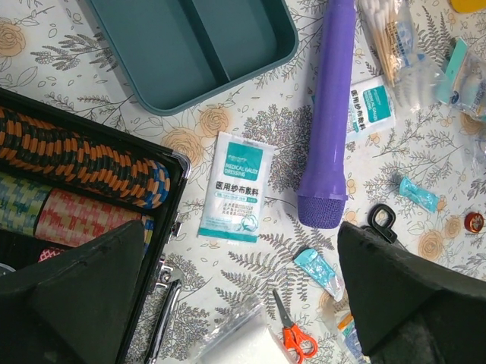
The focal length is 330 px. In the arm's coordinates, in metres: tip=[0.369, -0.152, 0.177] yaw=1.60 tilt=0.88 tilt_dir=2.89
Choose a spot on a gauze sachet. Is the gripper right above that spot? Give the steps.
Gauze sachet: at (237, 186)
Where the gripper would land: (183, 198)
Gap right in the image ≈ 0.050 m
Gap up in the image ≈ 0.012 m
Image right, in the arm's axes = (cos(yaw), sin(yaw)) = (cos(1.60), sin(1.60)) = (-0.029, 1.000)
Image up, in the arm's axes = (-sin(yaw), cos(yaw)) = (-1.000, -0.029)
Move = gap right · image right + gap up · image up = 0.050 · (-0.029, 1.000) + 0.012 · (-1.000, -0.029) = (-0.013, 0.050) m
New position = tip + move = (0.369, -0.152) + (-0.013, 0.050) = (0.356, -0.102) m
Distance to move = √((-0.013)² + 0.050²) = 0.052 m
Lined up (within 0.02 m)? 0.052 ≥ 0.02, so no
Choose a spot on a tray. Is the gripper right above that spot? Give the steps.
Tray: at (192, 45)
Where the gripper would land: (183, 198)
Gap right in the image ≈ 0.006 m
Gap up in the image ≈ 0.139 m
Image right, in the arm's axes = (cos(yaw), sin(yaw)) = (cos(1.60), sin(1.60)) = (-0.029, 1.000)
Image up, in the arm's axes = (-sin(yaw), cos(yaw)) = (-1.000, -0.029)
Move = gap right · image right + gap up · image up = 0.006 · (-0.029, 1.000) + 0.139 · (-1.000, -0.029) = (-0.139, 0.002) m
New position = tip + move = (0.369, -0.152) + (-0.139, 0.002) = (0.230, -0.150) m
Distance to move = √((-0.139)² + 0.002²) = 0.139 m
Lined up (within 0.02 m)? 0.139 ≥ 0.02, so no
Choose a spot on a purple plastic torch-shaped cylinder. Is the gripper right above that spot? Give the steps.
Purple plastic torch-shaped cylinder: at (322, 187)
Where the gripper would land: (183, 198)
Gap right in the image ≈ 0.120 m
Gap up in the image ≈ 0.010 m
Image right, in the arm's axes = (cos(yaw), sin(yaw)) = (cos(1.60), sin(1.60)) = (-0.029, 1.000)
Image up, in the arm's axes = (-sin(yaw), cos(yaw)) = (-1.000, -0.029)
Move = gap right · image right + gap up · image up = 0.120 · (-0.029, 1.000) + 0.010 · (-1.000, -0.029) = (-0.013, 0.120) m
New position = tip + move = (0.369, -0.152) + (-0.013, 0.120) = (0.356, -0.032) m
Distance to move = √((-0.013)² + 0.120²) = 0.121 m
Lined up (within 0.02 m)? 0.121 ≥ 0.02, so no
